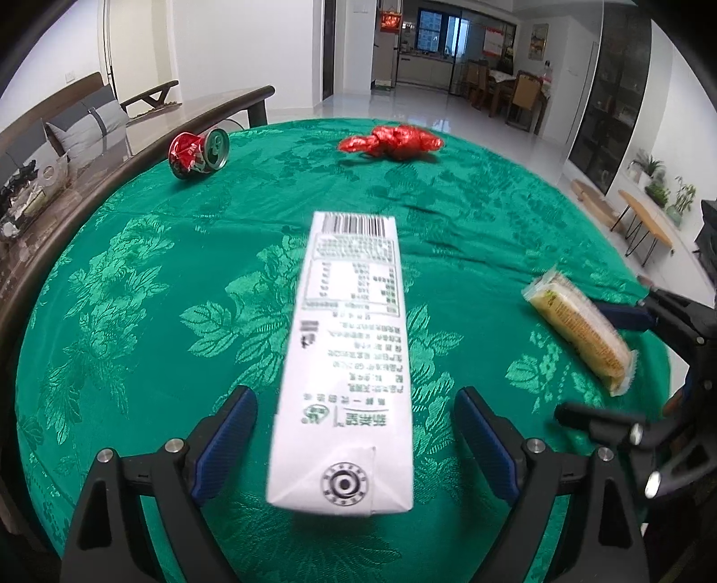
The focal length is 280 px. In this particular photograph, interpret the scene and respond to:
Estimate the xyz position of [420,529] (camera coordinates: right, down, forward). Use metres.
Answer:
(0.027, 0.089, 0.083)

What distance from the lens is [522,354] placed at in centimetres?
13.0

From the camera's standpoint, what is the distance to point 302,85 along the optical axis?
173.5 centimetres

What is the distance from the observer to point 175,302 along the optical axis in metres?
0.146

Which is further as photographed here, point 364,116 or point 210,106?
point 364,116

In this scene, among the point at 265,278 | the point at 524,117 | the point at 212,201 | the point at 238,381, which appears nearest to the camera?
the point at 238,381

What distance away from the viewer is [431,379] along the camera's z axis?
12.4 cm

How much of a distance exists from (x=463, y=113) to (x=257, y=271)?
361.6cm

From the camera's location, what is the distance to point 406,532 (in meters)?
0.083

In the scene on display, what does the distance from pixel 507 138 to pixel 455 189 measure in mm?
2846

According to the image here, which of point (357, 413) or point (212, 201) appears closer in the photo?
point (357, 413)

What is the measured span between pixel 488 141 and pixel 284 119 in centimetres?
170.6

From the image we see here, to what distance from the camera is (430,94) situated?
10.270 ft

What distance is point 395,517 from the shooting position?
0.286 feet

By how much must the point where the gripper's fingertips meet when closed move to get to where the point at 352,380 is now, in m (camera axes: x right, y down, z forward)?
(0.000, -0.015, -0.056)

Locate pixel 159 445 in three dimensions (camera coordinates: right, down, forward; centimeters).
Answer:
(-9.2, 6.4, 9.4)

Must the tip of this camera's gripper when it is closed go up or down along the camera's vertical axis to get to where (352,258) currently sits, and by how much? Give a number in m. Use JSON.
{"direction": "up", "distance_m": 0.054}

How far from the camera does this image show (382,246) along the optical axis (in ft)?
0.350

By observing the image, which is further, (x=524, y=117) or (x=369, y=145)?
(x=524, y=117)

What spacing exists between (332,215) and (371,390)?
0.256 ft

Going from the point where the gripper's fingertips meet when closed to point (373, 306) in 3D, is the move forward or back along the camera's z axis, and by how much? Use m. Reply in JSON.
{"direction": "back", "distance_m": 0.041}

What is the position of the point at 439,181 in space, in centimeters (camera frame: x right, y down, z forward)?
(8.7, -13.0, 24.5)

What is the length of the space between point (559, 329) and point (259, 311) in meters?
0.178

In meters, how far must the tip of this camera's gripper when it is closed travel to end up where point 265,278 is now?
0.080

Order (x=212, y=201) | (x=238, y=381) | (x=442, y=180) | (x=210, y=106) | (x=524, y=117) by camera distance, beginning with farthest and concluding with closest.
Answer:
(x=524, y=117), (x=210, y=106), (x=442, y=180), (x=212, y=201), (x=238, y=381)

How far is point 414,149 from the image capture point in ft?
0.866
